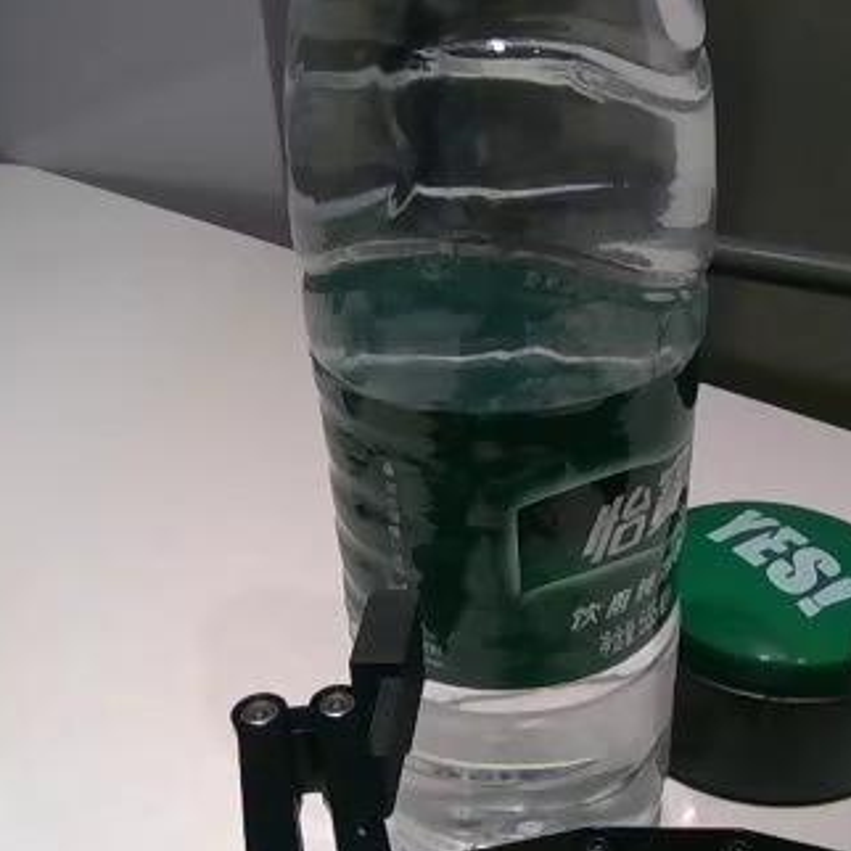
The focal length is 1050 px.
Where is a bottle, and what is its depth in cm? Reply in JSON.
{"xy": [503, 173], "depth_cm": 13.1}
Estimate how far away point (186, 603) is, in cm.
30.1
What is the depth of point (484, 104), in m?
0.128
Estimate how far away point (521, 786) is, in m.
0.191
